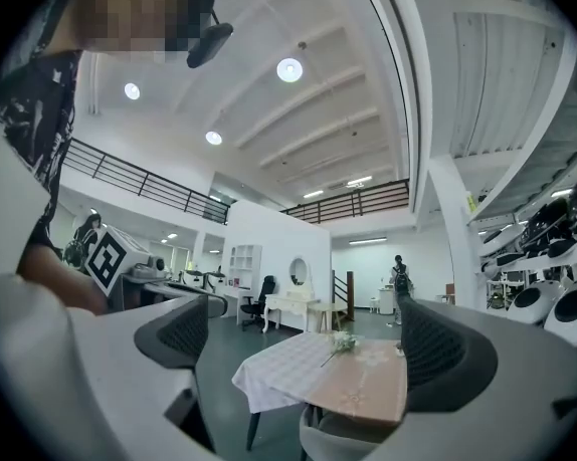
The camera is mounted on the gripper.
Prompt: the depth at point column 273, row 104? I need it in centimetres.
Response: 417.5 centimetres

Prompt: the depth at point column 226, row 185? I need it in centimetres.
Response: 650.5 centimetres

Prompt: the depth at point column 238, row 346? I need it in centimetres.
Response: 199.7 centimetres

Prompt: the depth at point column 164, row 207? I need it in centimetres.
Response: 381.0 centimetres

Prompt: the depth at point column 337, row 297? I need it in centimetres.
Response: 409.6 centimetres

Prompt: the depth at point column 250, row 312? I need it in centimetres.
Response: 290.6 centimetres

